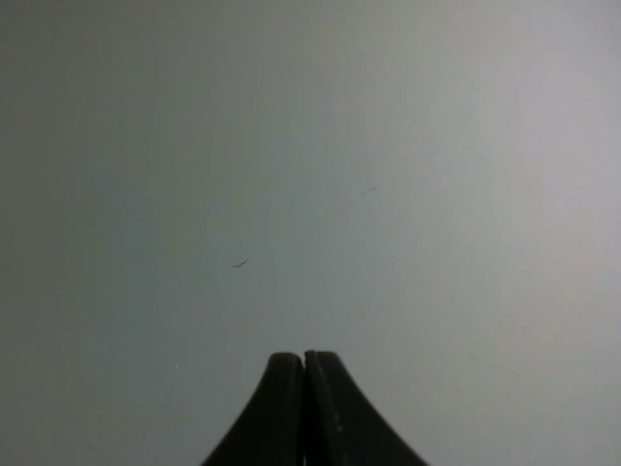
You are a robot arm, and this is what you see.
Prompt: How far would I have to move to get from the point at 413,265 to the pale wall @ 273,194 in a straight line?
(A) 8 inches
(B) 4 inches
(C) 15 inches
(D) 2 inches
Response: (A)

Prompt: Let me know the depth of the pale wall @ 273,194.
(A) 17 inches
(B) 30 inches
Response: (B)

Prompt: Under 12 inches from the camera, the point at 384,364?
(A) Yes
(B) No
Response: (B)

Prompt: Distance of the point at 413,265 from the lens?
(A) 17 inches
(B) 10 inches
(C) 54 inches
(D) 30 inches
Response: (D)

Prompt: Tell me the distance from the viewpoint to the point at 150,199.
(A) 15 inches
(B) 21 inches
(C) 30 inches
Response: (C)

